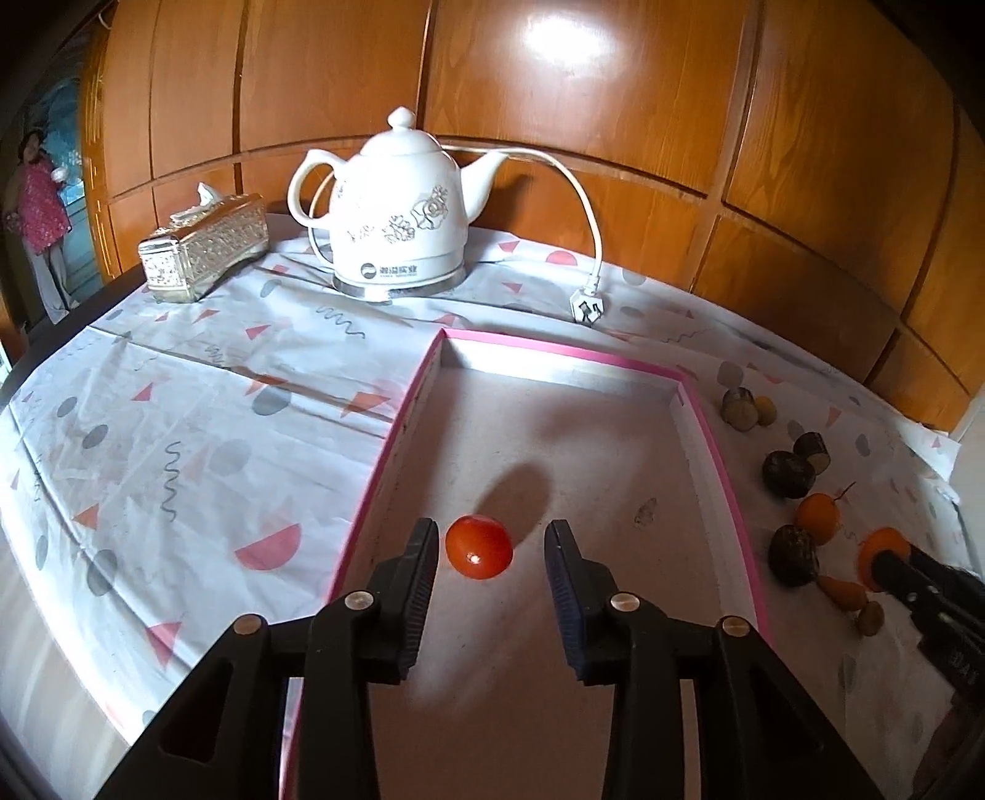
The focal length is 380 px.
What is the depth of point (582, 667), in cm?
6.4
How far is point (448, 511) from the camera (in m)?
0.19
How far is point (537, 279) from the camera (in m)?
0.42
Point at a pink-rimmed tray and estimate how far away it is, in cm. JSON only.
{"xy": [401, 425], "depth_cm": 19.6}
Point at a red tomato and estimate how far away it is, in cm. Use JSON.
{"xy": [479, 547], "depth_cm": 14.3}
